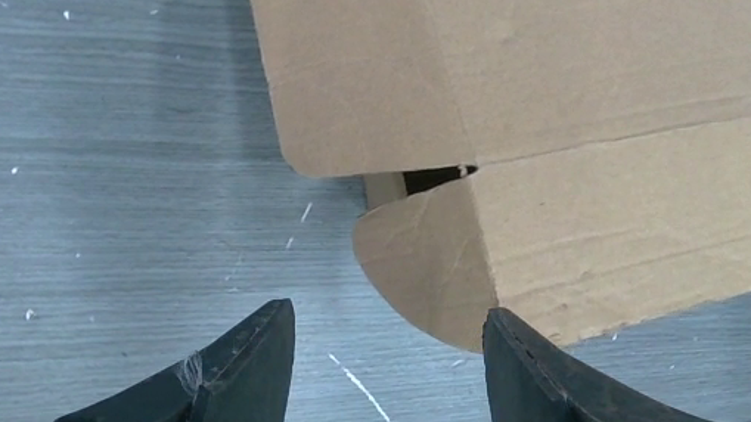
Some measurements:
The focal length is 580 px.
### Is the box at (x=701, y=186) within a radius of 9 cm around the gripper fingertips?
no

